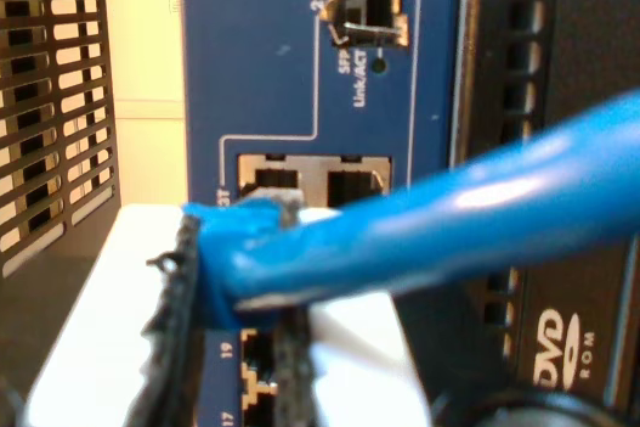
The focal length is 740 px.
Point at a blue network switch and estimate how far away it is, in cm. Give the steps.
Location: (288, 97)
Edge pixels: (187, 72), (453, 72)
Span in the image = 453 - 187 = 266 px
Real span ≈ 4.4 cm
Distance from the camera = focal length * real span / span in the image = 740 * 4.4 / 266 = 12.2 cm
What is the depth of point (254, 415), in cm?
14.5
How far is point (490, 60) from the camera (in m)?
0.111
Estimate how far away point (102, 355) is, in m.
0.076
